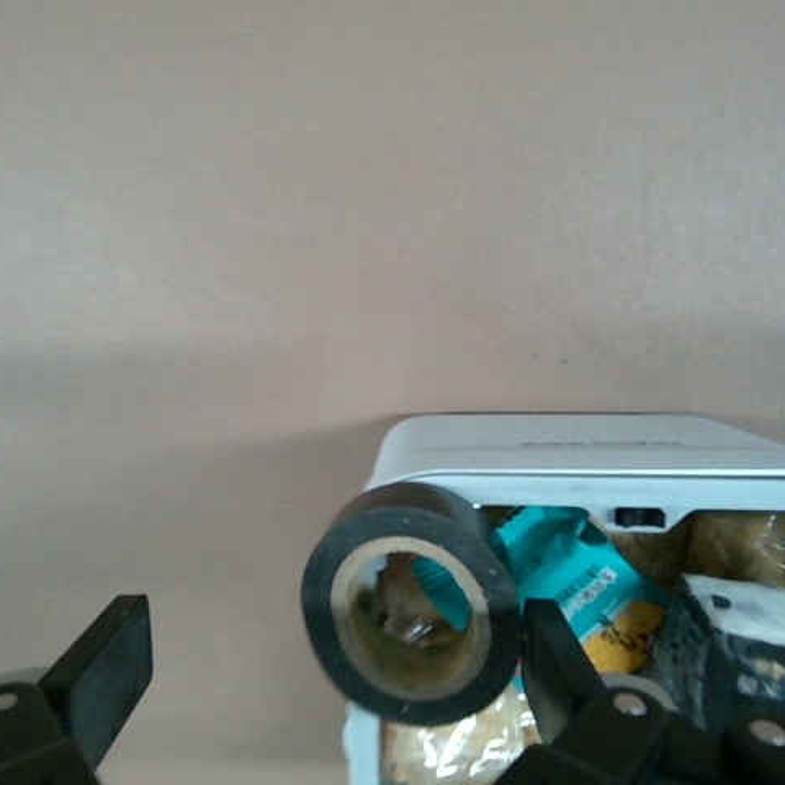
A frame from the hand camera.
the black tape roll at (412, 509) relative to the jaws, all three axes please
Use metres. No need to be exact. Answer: 0.02 meters to the right, 0.04 meters up, 0.02 meters back
